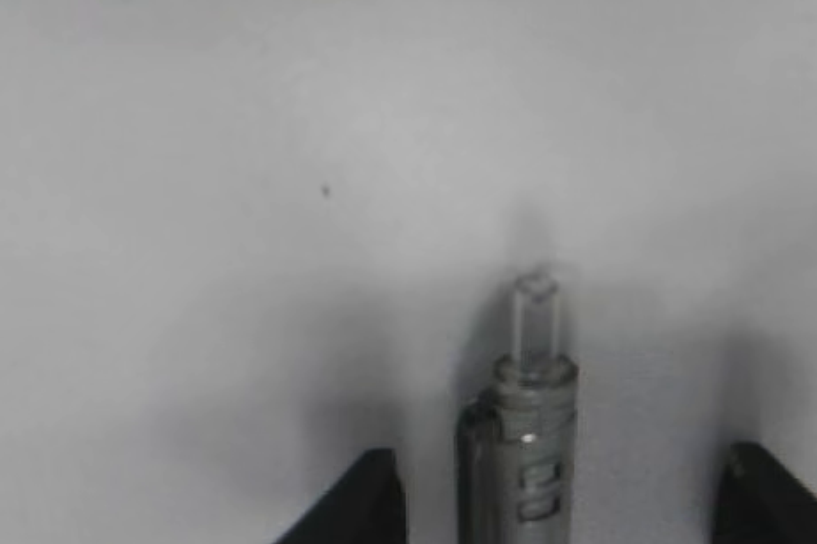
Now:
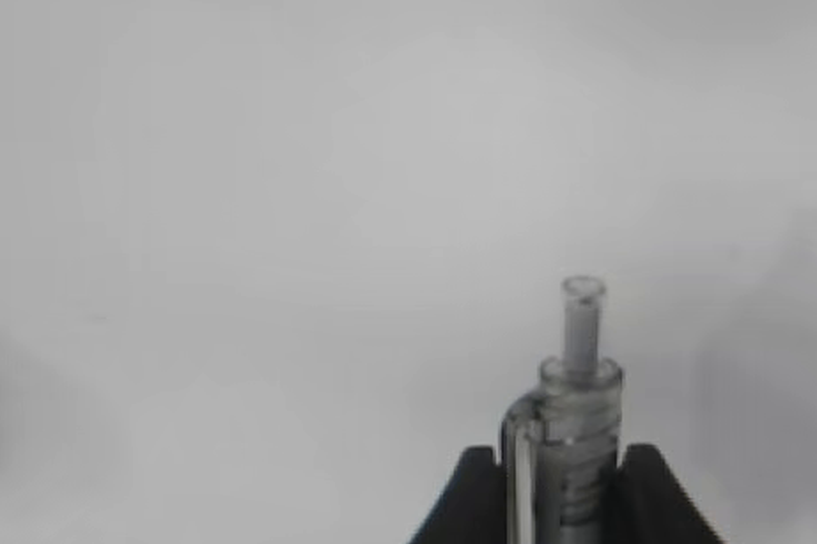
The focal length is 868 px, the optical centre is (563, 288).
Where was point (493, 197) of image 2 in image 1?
[30, 208]
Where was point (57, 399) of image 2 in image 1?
out of view
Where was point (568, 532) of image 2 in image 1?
moved
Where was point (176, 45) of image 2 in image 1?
out of view
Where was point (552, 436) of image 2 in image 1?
moved
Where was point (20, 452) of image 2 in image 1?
out of view
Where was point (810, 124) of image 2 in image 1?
out of view
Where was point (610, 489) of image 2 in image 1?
on the gripper
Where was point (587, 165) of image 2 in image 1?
[140, 128]
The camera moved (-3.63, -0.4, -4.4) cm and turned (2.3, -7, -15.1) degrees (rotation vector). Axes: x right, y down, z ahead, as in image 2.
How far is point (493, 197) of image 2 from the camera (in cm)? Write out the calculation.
In image 1: (30, 208)
Lens distortion: small
With the camera's turn undone = (30, 208) rotated by (-2.3, 7, 15.1) degrees = (199, 133)
Shift in x = 199 - 493 = -294 px
Pixels from centre = 199 - 563 = -364 px
Depth = (focal length × move right - pixels from centre × move ahead) / shift = (868 × (-3.63) - (-364) × (-4.4)) / (-294) = (-3150.84 - 1601.6) / (-294) = -4752.44 / (-294) = 16.2 cm
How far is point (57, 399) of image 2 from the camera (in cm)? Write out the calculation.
In image 1: out of view, so can't triangulate
Depth by eye ≈ 21.0 cm
